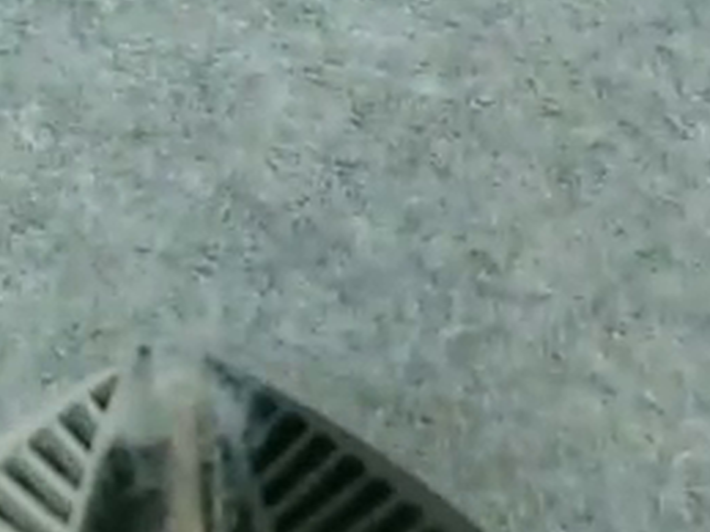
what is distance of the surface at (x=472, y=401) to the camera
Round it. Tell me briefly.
Around 22 centimetres.
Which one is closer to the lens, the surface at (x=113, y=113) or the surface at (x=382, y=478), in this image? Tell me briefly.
Should be the surface at (x=382, y=478).
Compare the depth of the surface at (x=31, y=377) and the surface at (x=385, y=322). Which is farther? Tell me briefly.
The surface at (x=385, y=322) is farther.
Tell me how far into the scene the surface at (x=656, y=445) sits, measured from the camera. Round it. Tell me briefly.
Estimated at 24 centimetres.
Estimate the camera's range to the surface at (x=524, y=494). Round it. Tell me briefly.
About 22 centimetres from the camera.
